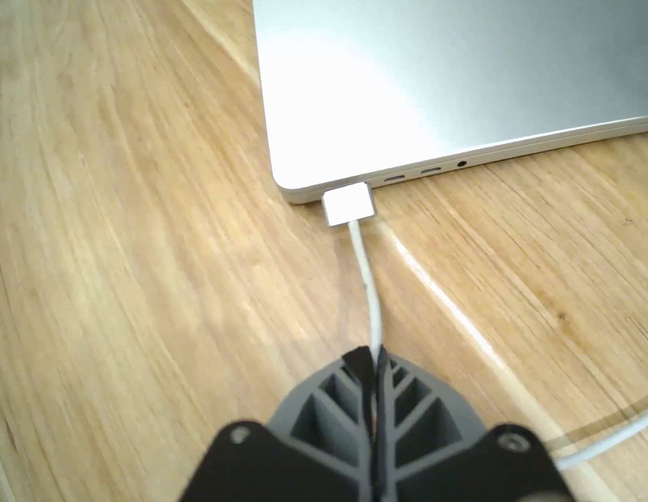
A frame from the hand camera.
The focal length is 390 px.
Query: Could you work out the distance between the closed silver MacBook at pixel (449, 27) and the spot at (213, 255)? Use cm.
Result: They're about 15 centimeters apart.
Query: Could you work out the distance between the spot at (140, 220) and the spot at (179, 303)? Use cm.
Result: They're about 5 centimeters apart.
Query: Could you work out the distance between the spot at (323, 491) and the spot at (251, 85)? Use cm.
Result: They're about 18 centimeters apart.
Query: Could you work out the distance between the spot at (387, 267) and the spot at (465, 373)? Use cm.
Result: They're about 5 centimeters apart.
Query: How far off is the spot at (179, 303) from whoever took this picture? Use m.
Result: Its depth is about 0.16 meters.
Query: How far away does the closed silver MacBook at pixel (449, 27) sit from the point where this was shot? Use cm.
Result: Roughly 17 centimeters from the viewpoint.
